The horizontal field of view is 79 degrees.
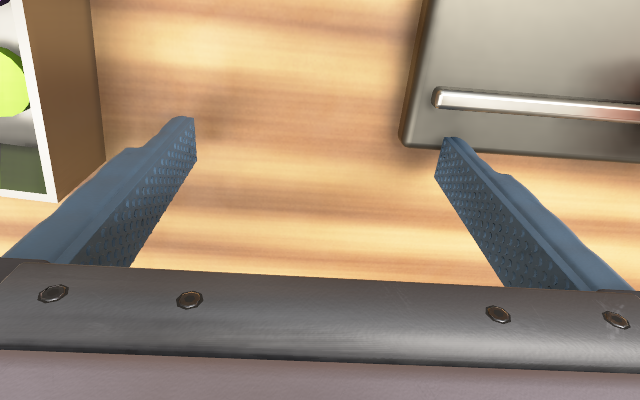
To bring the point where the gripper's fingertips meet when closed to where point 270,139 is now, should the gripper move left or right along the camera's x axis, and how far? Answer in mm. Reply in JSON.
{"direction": "left", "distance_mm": 28}

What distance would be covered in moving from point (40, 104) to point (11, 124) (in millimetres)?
72

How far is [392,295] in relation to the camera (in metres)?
0.077

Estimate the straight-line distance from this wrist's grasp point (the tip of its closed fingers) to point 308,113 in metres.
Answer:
0.023

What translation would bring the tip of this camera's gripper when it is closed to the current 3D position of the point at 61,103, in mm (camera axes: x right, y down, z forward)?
(-115, -16, -33)

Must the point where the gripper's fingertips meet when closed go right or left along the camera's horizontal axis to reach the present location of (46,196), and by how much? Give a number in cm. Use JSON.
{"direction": "left", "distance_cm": 12.5}

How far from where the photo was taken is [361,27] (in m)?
0.195

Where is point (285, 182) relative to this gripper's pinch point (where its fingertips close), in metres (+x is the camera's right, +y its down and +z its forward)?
(-0.021, 0.017, 0.029)

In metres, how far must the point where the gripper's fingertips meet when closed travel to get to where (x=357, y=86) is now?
0.039

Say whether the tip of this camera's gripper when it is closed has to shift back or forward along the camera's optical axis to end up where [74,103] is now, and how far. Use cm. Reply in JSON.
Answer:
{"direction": "back", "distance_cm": 2.3}

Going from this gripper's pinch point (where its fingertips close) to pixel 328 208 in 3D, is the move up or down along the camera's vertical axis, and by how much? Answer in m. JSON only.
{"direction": "down", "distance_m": 0.033}

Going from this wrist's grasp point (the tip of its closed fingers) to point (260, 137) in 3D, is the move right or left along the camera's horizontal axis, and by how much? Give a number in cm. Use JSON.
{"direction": "left", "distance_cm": 3.3}

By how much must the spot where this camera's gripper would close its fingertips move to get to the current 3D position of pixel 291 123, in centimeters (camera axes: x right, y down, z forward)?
(-1.6, -1.5, 1.1)

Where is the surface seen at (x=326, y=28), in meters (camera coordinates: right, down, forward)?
(0.003, -0.086, 0.194)

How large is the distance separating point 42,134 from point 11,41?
64mm

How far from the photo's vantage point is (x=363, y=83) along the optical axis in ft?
0.683

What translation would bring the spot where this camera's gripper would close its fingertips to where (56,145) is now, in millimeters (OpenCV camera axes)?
(-117, 3, -33)

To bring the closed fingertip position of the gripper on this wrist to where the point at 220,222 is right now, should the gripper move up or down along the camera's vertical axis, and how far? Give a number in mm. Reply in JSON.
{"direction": "down", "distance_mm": 42}

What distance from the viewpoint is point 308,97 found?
211mm

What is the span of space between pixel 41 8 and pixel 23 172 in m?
0.082
